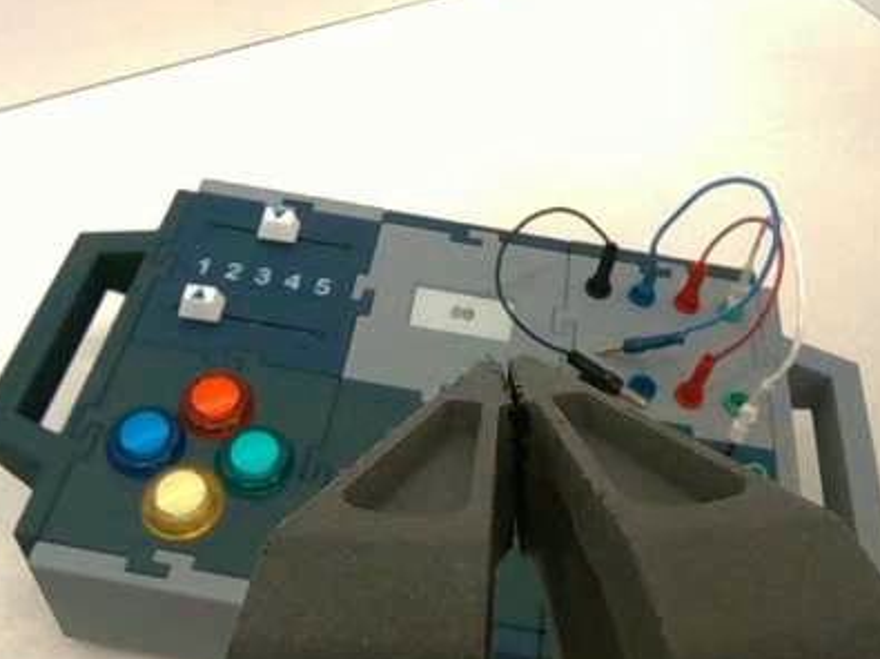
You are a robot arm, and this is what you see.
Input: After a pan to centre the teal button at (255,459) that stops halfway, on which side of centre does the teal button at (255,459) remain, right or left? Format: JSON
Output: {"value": "left"}
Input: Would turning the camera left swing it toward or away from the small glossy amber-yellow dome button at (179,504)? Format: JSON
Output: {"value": "toward"}
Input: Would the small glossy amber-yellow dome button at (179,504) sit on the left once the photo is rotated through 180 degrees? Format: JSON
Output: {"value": "no"}
